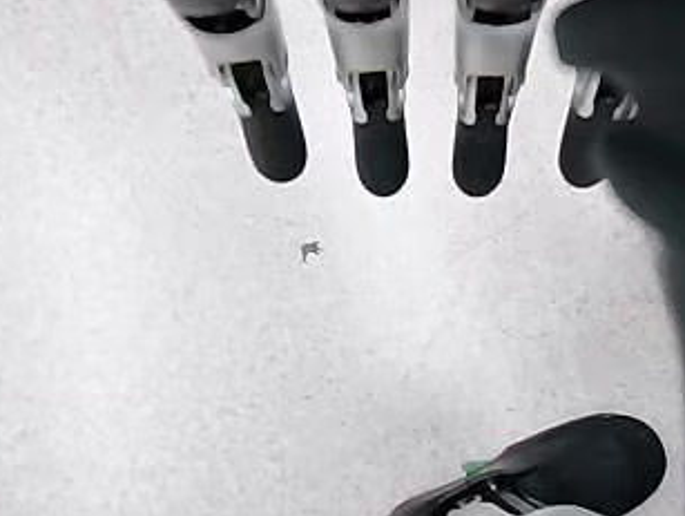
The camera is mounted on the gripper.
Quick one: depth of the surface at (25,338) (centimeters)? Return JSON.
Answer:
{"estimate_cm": 54.1}
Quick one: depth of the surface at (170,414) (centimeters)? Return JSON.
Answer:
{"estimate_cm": 51.1}
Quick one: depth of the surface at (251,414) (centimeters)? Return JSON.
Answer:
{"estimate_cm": 50.2}
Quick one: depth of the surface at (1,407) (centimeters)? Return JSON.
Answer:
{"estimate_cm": 52.7}
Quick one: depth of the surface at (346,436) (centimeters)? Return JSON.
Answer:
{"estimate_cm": 48.5}
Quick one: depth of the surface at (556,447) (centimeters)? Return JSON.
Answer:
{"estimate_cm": 44.3}
